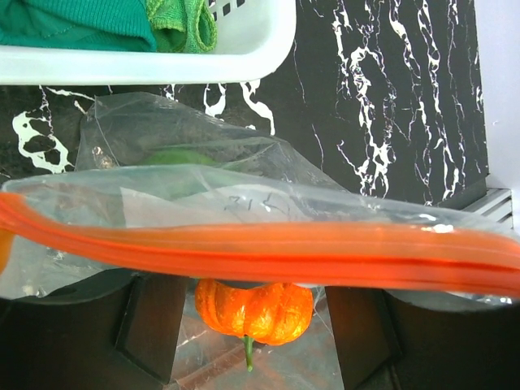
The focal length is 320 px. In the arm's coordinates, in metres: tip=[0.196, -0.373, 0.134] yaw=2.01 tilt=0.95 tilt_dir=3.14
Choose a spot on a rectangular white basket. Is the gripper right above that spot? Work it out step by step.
Rectangular white basket: at (255, 28)
Spot straight below the gripper: (257, 239)
Gap right in the image ≈ 0.015 m
Gap up in the image ≈ 0.114 m
Image right, in the arm's axes = (cos(yaw), sin(yaw)) = (cos(2.01), sin(2.01)) = (-0.425, 0.905)
Image up, in the arm's axes = (-sin(yaw), cos(yaw)) = (-0.905, -0.425)
Move = gap right × image right + gap up × image up = 0.015 × (-0.425, 0.905) + 0.114 × (-0.905, -0.425) = (-0.110, -0.035) m
Goal = tip + move = (0.196, -0.373) + (-0.110, -0.035) = (0.086, -0.408) m
Length of the move = √((-0.110)² + (-0.035)²) = 0.115 m
Lined up (within 0.02 m)? 0.115 ≥ 0.02, so no
